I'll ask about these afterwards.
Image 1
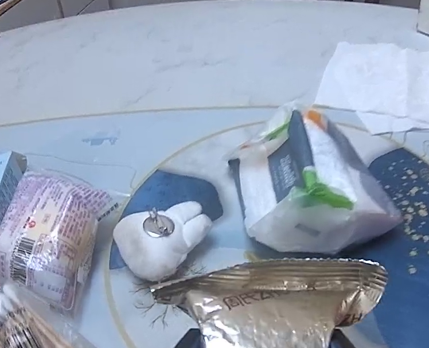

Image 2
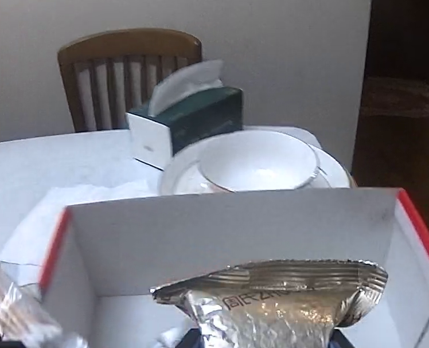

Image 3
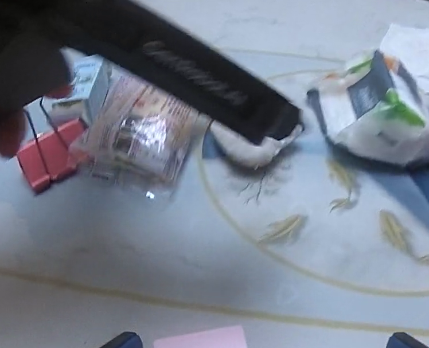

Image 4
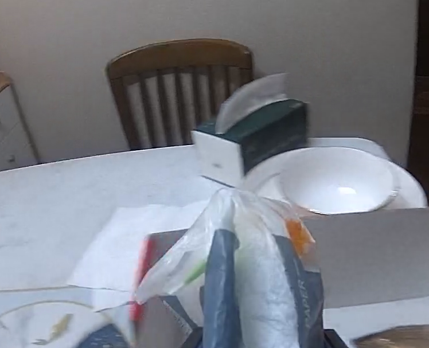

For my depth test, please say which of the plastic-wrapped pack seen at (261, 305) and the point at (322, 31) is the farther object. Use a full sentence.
Of the plastic-wrapped pack seen at (261, 305) and the point at (322, 31), the one sitting further away is the point at (322, 31).
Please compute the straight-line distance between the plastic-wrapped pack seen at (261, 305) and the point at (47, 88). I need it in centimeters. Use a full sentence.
The distance of the plastic-wrapped pack seen at (261, 305) from the point at (47, 88) is about 139.2 centimetres.
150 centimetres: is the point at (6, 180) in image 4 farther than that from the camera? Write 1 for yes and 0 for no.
0
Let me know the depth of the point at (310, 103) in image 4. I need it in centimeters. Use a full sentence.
The point at (310, 103) in image 4 is at a depth of 131.6 centimetres.
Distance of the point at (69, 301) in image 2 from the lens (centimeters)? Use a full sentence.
From where the picture was taken, the point at (69, 301) in image 2 is about 31.2 centimetres away.
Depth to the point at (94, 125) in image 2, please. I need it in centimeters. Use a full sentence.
The z-distance from the camera to the point at (94, 125) in image 2 is 136.7 centimetres.
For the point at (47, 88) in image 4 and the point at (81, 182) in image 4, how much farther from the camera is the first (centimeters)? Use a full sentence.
The difference in camera distance, the point at (47, 88) in image 4 minus the point at (81, 182) in image 4, is 67.7 centimetres.
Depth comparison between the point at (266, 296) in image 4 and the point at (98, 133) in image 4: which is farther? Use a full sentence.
Of the point at (266, 296) in image 4 and the point at (98, 133) in image 4, the more remote from the camera is the point at (98, 133) in image 4.
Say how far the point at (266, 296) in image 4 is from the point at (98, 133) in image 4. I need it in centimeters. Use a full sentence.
The real-world distance between the point at (266, 296) in image 4 and the point at (98, 133) in image 4 is approximately 138.1 centimetres.
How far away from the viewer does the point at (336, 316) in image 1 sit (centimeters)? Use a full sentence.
The camera is separated from the point at (336, 316) in image 1 by 13.1 centimetres.
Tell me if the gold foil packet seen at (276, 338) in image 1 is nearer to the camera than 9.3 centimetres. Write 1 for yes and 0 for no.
0
